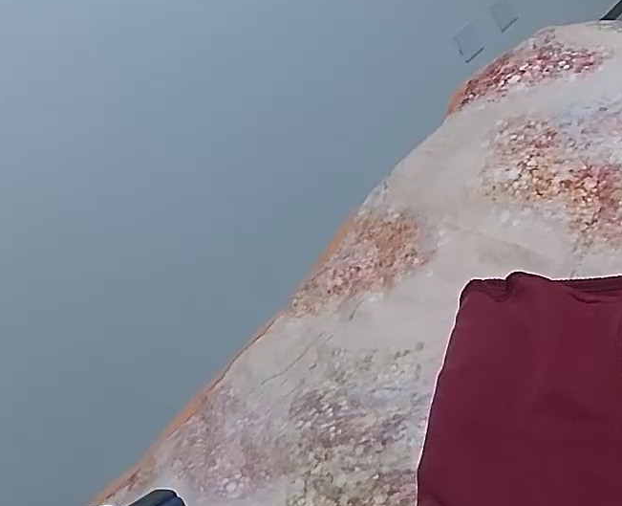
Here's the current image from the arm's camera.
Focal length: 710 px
<question>What depth does the camera see pixel (267, 473) at?</question>
<answer>Estimated at 2 ft.</answer>
<question>What's the 3D distance pixel (446, 189) to pixel (215, 231)?</question>
<answer>approx 3 ft</answer>
<question>Distance of pixel (122, 171) from the lens?</question>
<answer>5 ft from the camera.</answer>
<question>what's the real distance pixel (587, 248) to pixel (267, 473)</question>
<answer>About 1 ft.</answer>
<question>Who's farther from the camera here, pixel (587, 248) or pixel (446, 189)?</question>
<answer>Pixel (446, 189), I'd say.</answer>
<question>How far off is pixel (18, 418) from whoever took this picture?</question>
<answer>About 5 ft from the camera.</answer>
